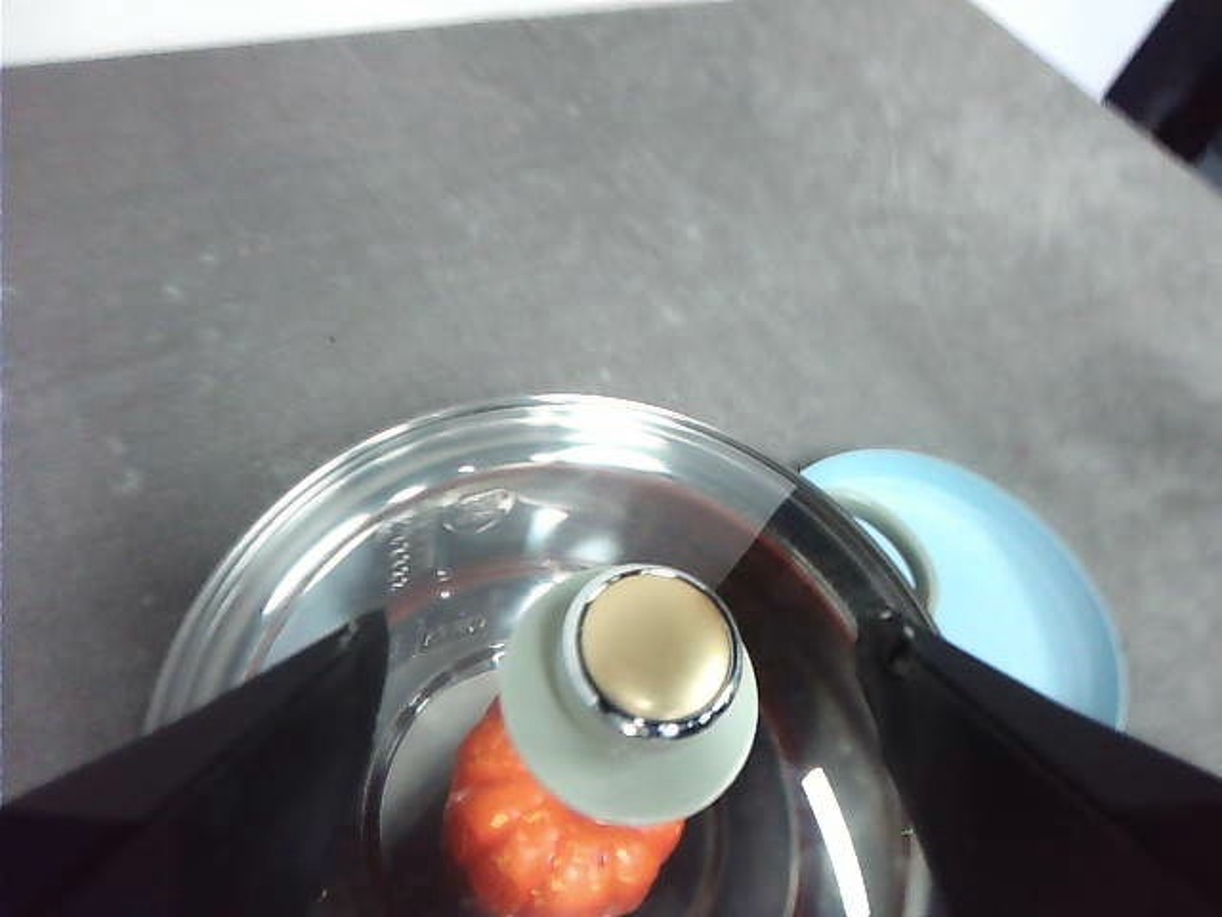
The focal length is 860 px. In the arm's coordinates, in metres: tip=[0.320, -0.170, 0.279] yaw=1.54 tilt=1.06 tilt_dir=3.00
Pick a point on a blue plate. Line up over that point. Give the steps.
Blue plate: pixel (1012, 597)
Going straight down, the gripper lands at: (515, 897)
Offset right in the image ~ 0.273 m
Offset up in the image ~ 0.187 m
Image right, in the arm's axes = (cos(yaw), sin(yaw)) = (cos(1.54), sin(1.54)) = (0.031, 1.000)
Image up, in the arm's axes = (-sin(yaw), cos(yaw)) = (-1.000, 0.031)
Move = offset right * image right + offset up * image up = 0.273 * (0.031, 1.000) + 0.187 * (-1.000, 0.031) = (-0.179, 0.279) m
Target = tip + move = (0.320, -0.170) + (-0.179, 0.279) = (0.141, 0.109) m
Length of the move = sqrt((-0.179)**2 + 0.279**2) = 0.331 m
Already lined up (within 0.02 m)? 0.331 >= 0.02, so no
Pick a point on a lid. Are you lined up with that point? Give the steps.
Lid: pixel (455, 520)
Going straight down, the gripper lands at: (515, 897)
Offset right in the image ~ -0.033 m
Offset up in the image ~ 0.120 m
Image right, in the arm's axes = (cos(yaw), sin(yaw)) = (cos(1.54), sin(1.54)) = (0.031, 1.000)
Image up, in the arm's axes = (-sin(yaw), cos(yaw)) = (-1.000, 0.031)
Move = offset right * image right + offset up * image up = -0.033 * (0.031, 1.000) + 0.120 * (-1.000, 0.031) = (-0.121, -0.029) m
Target = tip + move = (0.320, -0.170) + (-0.121, -0.029) = (0.199, -0.199) m
Length of the move = sqrt((-0.121)**2 + (-0.029)**2) = 0.124 m
Lined up (within 0.02 m)? 0.124 >= 0.02, so no
